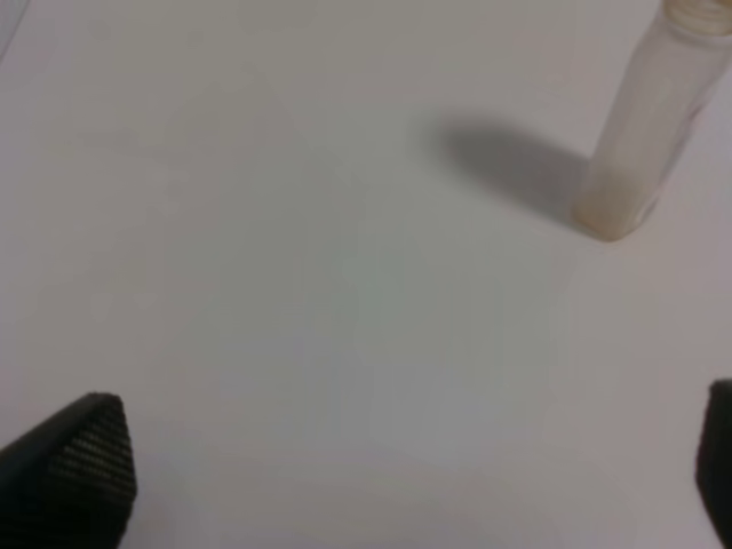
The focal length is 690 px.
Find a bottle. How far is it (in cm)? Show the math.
Position in the image: (646, 127)
Endpoints: (617, 93), (691, 133)
Apparent span = sqrt((691 - 617)^2 + (133 - 93)^2) = 84 px
Actual span ≈ 4.1 cm
Distance = focal length * actual span / apparent span = 690 * 4.1 / 84 = 33.7 cm
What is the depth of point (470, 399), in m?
0.324
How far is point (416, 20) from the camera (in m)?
0.539
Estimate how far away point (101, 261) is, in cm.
37.7
